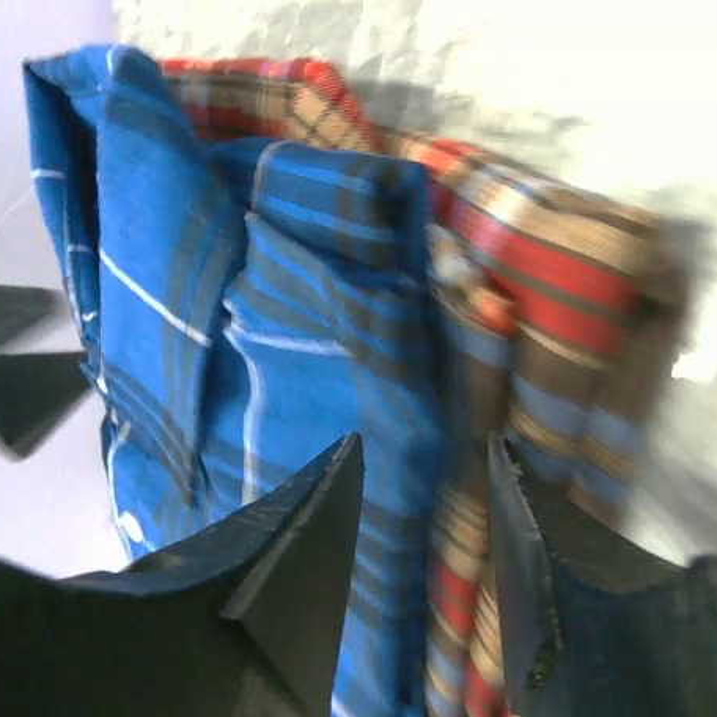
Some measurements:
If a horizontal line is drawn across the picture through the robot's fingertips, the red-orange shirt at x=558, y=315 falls above it.
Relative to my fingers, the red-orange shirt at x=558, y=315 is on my right.
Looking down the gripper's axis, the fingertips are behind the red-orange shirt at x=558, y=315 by 0.4 in.
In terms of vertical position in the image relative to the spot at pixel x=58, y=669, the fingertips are further up.
